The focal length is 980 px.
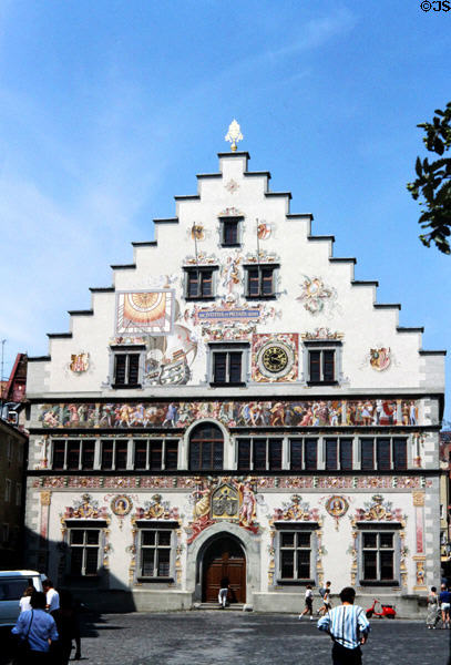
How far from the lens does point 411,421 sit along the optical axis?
3766cm

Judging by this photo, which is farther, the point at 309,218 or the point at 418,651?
the point at 309,218

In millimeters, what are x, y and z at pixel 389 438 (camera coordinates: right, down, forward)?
(6311, 4073, 37594)

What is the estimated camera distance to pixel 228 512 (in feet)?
125

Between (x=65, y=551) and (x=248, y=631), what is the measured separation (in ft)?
41.5

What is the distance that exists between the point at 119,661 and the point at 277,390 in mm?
19306

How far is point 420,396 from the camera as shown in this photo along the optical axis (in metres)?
37.8

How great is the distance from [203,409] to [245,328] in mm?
3699

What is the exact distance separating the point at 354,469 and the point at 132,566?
9485 mm

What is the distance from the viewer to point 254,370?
39.1m

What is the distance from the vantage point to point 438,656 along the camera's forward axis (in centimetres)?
2172

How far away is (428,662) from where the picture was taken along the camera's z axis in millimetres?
20453

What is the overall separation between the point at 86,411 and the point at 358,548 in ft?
39.8

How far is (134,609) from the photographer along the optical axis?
1489 inches

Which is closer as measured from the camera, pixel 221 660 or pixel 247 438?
pixel 221 660

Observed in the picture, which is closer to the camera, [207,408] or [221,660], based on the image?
[221,660]

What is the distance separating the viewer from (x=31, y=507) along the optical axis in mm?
39562

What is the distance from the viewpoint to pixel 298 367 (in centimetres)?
3884

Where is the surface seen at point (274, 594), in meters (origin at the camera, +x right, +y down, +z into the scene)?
(1.85, 9.94, 37.06)

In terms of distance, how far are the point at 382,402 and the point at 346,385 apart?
5.18 feet

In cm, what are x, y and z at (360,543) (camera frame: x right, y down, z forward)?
(511, 798, 3691)
